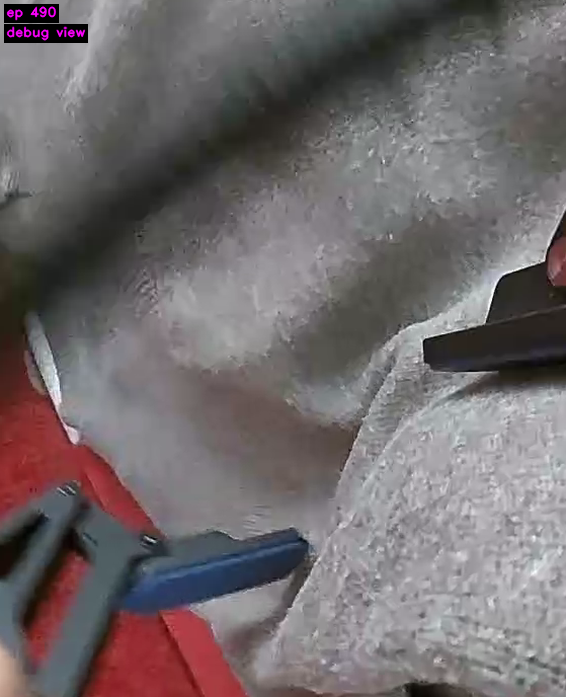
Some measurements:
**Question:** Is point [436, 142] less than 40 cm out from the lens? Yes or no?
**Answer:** yes

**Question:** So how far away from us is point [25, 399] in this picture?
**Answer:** about 32.8 cm

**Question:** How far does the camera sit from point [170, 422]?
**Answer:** about 26.5 cm

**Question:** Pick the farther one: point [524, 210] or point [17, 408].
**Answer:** point [17, 408]

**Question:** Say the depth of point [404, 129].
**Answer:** about 16.7 cm

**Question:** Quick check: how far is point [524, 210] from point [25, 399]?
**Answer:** about 27.8 cm

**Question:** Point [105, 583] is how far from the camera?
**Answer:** about 17.8 cm

